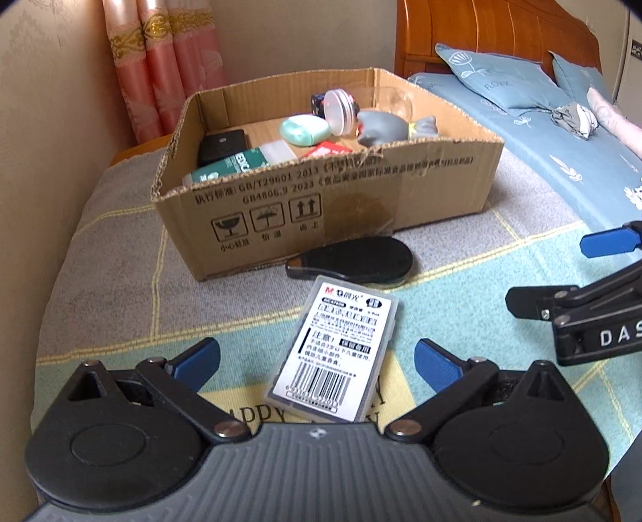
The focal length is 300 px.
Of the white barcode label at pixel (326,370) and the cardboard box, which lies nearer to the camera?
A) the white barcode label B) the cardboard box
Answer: A)
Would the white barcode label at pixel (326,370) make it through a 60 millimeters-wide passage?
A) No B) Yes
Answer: B)
